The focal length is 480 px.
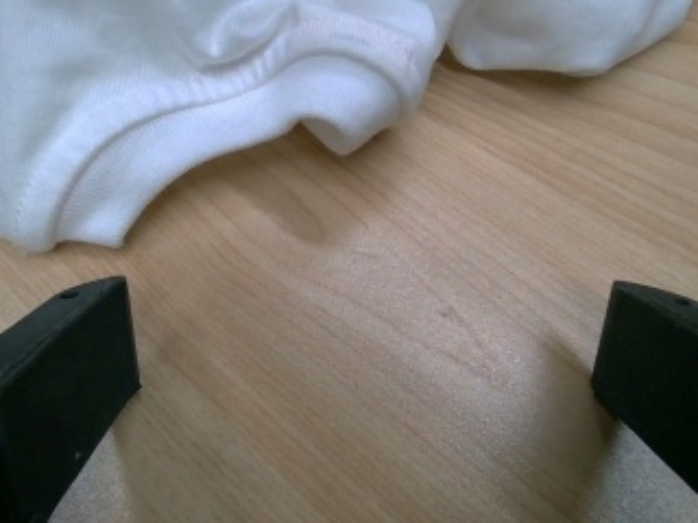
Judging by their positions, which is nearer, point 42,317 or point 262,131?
point 42,317

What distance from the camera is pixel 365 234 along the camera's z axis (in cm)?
11.2

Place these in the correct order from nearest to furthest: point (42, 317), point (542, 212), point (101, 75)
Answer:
point (42, 317) → point (101, 75) → point (542, 212)

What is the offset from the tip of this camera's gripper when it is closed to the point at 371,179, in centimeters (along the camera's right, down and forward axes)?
(0.4, -2.7, 0.6)

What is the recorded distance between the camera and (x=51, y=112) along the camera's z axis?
0.302 ft

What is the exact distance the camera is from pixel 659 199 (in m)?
0.121

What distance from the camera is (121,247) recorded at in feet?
0.350

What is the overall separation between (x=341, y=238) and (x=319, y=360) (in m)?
0.029

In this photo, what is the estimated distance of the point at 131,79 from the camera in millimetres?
99

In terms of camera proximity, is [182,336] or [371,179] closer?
[182,336]

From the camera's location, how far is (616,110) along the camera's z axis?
134mm

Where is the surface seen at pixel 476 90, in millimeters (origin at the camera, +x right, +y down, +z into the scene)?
(35, -48, 135)

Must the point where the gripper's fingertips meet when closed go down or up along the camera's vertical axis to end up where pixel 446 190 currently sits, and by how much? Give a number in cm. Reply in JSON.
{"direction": "up", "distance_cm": 2.4}

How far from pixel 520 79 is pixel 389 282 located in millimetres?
76

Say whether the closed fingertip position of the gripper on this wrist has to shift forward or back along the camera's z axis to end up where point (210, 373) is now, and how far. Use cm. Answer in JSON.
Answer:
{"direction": "back", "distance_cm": 1.8}

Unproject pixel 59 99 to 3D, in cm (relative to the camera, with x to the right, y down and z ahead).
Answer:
(-5.9, -3.3, 9.3)

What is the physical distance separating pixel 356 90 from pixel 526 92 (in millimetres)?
64

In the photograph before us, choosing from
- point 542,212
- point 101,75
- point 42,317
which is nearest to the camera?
point 42,317

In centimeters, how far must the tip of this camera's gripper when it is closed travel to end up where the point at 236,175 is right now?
4.1

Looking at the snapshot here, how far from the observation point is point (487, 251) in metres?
0.112

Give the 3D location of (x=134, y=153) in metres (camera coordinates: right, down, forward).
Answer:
(-0.046, -0.023, 0.098)

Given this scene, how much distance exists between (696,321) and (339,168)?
0.079 meters

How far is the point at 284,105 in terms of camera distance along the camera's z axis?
100mm

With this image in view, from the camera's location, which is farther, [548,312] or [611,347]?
[548,312]

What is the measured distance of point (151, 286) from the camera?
0.103 meters

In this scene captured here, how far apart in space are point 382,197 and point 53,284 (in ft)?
0.258
